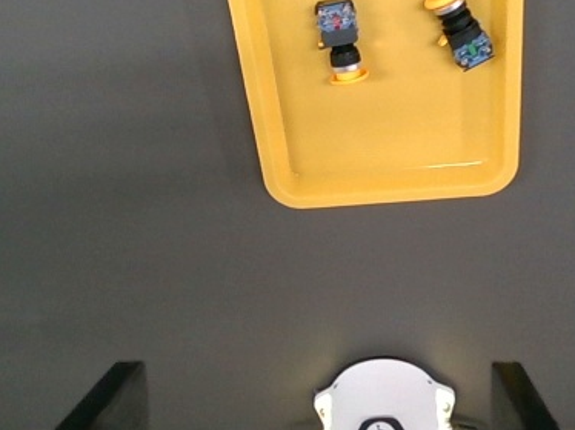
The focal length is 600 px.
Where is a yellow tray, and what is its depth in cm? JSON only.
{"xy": [374, 157], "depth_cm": 64.3}
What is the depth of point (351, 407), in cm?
74.0
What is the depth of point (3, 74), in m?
0.614
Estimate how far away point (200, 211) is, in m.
0.685
